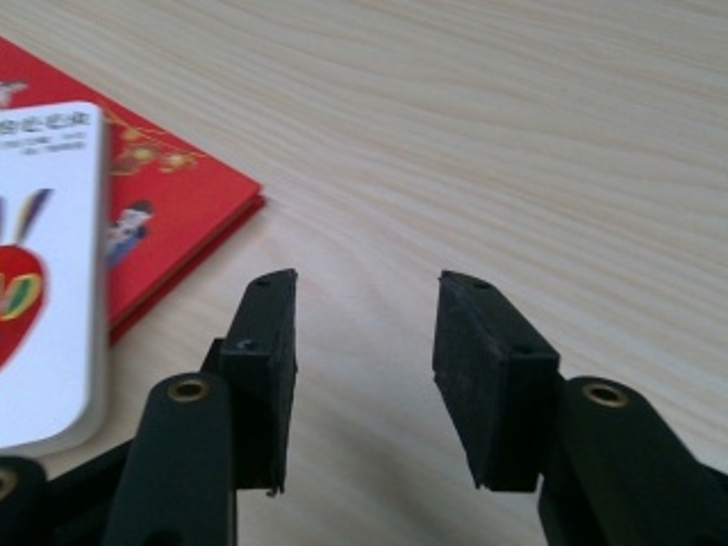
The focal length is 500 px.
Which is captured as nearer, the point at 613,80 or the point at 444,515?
the point at 444,515

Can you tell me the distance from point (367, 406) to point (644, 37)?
0.22m

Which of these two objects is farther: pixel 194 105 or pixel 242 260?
pixel 194 105

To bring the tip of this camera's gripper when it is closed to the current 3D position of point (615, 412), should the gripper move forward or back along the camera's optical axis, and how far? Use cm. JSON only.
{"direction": "back", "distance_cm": 4.6}

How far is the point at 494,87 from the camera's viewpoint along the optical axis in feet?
0.72

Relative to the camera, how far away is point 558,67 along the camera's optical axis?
22.9 cm

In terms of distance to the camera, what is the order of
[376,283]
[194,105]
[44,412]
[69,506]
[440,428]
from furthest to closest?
[194,105] > [376,283] > [440,428] > [44,412] > [69,506]

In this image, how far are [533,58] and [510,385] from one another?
204mm

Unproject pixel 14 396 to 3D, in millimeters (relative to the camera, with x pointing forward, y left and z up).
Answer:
(110, 83, -30)

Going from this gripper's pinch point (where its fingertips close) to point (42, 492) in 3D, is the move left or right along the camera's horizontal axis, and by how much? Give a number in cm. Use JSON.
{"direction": "left", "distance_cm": 3.5}

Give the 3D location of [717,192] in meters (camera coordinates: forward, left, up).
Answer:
(0.188, -0.125, 0.029)

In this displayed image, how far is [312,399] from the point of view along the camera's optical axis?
0.14 m

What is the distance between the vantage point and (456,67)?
22.8 cm

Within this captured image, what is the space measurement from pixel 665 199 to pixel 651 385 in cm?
7.5

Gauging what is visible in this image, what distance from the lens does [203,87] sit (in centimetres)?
21.6

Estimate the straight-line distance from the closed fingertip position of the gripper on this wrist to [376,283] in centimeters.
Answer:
4.8

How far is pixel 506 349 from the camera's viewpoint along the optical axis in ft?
0.24

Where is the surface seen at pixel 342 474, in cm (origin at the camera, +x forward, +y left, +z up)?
(12.7, 0.6, -5.2)

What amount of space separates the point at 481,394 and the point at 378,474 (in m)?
0.06

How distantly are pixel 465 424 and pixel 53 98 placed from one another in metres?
0.20

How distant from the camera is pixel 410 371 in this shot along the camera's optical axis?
0.471 feet

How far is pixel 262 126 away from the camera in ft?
0.66

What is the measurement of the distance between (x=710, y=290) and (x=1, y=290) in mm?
210

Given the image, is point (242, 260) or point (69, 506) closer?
point (69, 506)

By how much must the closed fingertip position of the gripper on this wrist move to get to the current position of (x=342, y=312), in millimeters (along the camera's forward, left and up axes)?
(41, 5, -6)

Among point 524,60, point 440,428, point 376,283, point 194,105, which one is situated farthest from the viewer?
point 524,60

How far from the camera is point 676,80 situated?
0.23m
